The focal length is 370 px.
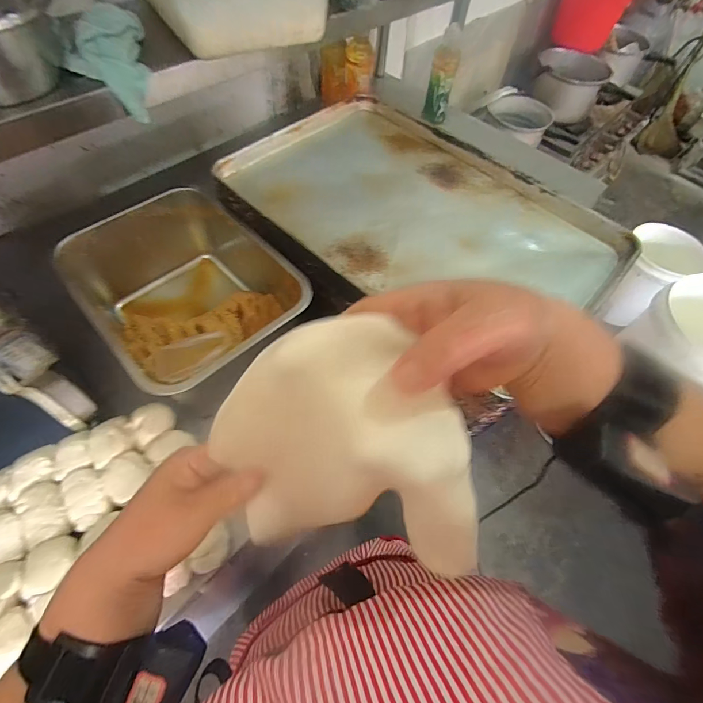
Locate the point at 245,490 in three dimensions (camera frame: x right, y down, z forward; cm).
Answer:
(-7.0, 9.2, 24.3)

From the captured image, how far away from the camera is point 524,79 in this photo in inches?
71.04

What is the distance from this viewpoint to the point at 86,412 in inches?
20.50

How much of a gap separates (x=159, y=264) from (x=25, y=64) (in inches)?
11.91

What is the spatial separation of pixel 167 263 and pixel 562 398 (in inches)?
27.54

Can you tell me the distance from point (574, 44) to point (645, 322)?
166.1 centimetres

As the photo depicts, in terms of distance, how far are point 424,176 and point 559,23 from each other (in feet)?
5.910

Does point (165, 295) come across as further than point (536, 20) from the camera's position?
No

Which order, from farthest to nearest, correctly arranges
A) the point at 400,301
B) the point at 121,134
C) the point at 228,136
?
the point at 228,136 → the point at 121,134 → the point at 400,301

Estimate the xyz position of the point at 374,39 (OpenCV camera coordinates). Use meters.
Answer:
(0.069, -0.924, 1.089)

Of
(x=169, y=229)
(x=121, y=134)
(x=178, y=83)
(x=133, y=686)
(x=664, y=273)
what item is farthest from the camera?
(x=664, y=273)

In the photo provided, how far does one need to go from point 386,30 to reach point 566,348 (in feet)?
4.229

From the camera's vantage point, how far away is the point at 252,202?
2.031 ft

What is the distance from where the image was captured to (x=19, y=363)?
404 millimetres

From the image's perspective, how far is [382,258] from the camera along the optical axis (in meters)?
0.557

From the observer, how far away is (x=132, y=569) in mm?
236

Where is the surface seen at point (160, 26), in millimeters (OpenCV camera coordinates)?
(-325, -553, 625)

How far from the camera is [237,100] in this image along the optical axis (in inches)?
37.03

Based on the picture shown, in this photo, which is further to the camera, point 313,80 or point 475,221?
point 313,80

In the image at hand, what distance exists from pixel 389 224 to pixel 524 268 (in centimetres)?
21.7

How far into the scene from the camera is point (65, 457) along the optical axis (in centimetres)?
49.3

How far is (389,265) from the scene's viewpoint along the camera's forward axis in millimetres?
552

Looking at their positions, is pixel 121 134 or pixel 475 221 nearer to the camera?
pixel 475 221
